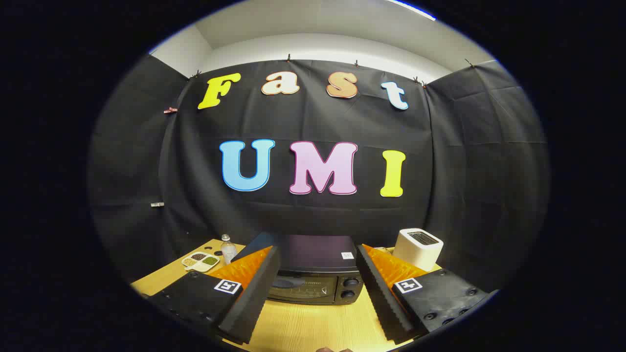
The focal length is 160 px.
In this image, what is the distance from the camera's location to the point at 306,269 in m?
0.312

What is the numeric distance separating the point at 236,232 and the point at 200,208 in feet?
0.904

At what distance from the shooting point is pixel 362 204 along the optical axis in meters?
0.872

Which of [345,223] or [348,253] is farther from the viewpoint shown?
[345,223]

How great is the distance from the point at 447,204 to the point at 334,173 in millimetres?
873

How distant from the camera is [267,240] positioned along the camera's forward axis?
466 mm

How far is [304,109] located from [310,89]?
0.171m

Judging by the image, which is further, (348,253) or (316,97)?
(316,97)

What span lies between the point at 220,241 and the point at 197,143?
68.4 centimetres

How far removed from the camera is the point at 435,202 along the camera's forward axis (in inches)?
35.35

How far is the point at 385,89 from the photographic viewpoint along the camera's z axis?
0.889m

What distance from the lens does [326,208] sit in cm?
85.7

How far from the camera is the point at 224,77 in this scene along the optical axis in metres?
0.761

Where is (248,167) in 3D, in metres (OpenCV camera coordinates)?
(-0.378, -0.091, 0.817)

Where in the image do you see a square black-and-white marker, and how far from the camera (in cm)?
(228,286), 5.9 cm

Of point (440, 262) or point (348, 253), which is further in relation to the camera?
point (440, 262)

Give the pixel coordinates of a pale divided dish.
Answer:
(200, 261)

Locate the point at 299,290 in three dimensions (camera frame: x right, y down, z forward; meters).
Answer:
(-0.044, 0.307, 0.307)

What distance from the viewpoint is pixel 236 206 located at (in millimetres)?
806

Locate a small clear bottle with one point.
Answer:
(228, 248)

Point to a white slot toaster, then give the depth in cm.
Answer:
(418, 248), 42.3 cm
